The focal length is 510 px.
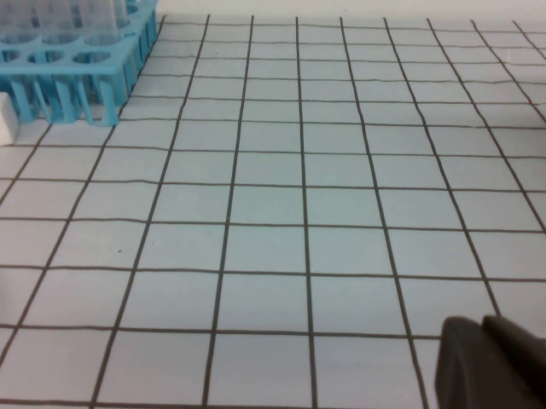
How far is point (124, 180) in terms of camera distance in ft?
1.097

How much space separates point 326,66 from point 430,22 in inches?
6.09

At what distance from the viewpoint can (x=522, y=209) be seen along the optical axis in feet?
1.059

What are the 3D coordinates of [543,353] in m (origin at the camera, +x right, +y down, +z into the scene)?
(0.049, 0.025, 0.093)

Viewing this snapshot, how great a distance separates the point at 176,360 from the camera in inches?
9.31

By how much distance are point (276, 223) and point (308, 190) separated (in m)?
0.038

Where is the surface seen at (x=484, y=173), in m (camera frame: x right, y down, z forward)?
(0.146, -0.026, 0.350)

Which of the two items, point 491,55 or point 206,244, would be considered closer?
point 206,244

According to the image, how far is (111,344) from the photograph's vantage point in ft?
0.796

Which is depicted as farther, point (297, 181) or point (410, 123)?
point (410, 123)

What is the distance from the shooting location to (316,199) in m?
0.325

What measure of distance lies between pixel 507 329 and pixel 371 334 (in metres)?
0.151

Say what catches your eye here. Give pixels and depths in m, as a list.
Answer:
- rack [78,72]: 0.344 m

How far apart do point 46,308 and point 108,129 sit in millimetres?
161

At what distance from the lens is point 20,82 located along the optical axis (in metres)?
0.356

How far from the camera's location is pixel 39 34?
1.228 ft

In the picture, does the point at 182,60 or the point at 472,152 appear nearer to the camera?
the point at 472,152

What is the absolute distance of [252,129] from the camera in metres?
0.383
